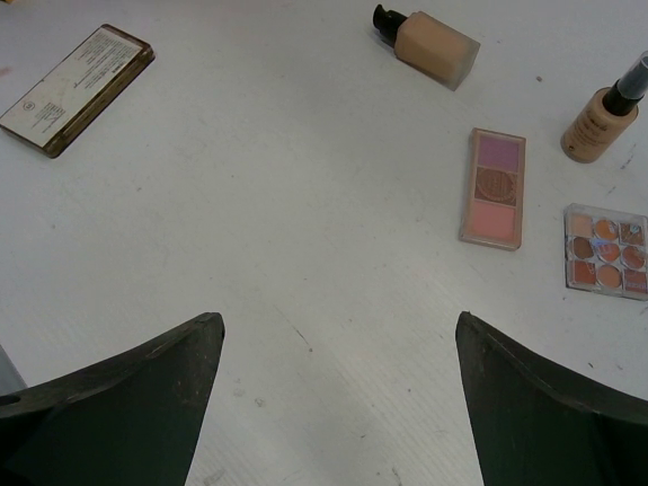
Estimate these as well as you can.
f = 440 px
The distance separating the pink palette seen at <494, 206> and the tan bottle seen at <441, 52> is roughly 14.5 cm.
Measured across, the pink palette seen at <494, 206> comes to 4.2 cm.
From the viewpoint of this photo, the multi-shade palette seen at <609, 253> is 34.6 cm away.
